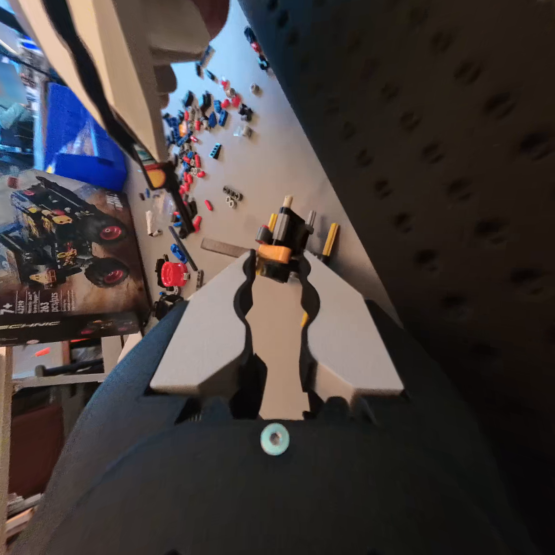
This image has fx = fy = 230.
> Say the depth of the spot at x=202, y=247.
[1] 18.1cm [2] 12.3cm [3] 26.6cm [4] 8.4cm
[1]
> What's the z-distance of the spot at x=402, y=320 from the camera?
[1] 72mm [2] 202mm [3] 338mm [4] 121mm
[4]
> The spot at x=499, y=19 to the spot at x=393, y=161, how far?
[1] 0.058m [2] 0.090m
[1]
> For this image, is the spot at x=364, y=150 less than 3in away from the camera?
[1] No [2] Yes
[1]
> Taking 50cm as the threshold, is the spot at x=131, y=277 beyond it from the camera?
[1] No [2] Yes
[1]
